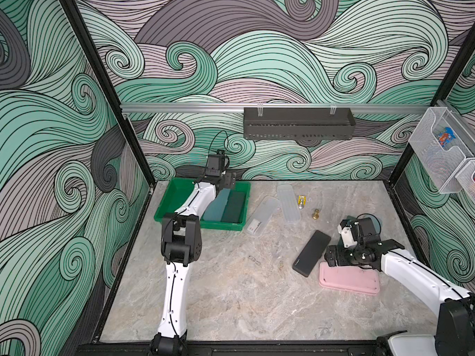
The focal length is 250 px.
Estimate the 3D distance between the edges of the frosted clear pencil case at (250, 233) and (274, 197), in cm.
21.0
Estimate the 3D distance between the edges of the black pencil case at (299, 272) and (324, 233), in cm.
19.2
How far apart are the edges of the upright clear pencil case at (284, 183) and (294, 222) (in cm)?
20.7
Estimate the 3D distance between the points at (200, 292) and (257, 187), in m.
0.543
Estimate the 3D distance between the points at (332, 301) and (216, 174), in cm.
59.1
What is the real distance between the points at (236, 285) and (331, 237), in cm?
42.2
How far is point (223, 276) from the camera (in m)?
0.926
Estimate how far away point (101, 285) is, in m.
0.892
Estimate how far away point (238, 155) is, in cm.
117.4
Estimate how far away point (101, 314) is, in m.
0.887
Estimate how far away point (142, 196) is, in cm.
119.8
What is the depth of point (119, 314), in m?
0.842
